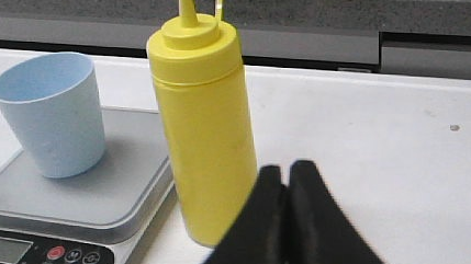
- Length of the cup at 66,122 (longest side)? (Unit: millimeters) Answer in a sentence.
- The actual length of the cup at 66,122 is close to 101 millimeters.
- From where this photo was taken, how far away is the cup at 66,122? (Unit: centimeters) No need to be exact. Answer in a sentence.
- The camera is separated from the cup at 66,122 by 41 centimeters.
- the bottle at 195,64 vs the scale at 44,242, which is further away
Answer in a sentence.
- In terms of distance to the camera, between the bottle at 195,64 and the scale at 44,242 the larger belongs to the scale.
